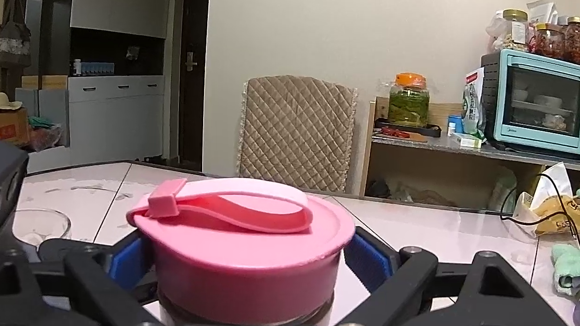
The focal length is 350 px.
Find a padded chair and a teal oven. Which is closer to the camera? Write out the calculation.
Padded chair: pixel (295, 124), depth: about 125.1 cm
Teal oven: pixel (546, 106), depth: about 81.5 cm
Compare the depths: 81.5 < 125.1
Closer: teal oven
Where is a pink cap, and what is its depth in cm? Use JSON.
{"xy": [248, 254], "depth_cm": 10.9}
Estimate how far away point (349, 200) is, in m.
0.588
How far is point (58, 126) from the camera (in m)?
2.191
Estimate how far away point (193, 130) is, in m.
3.304
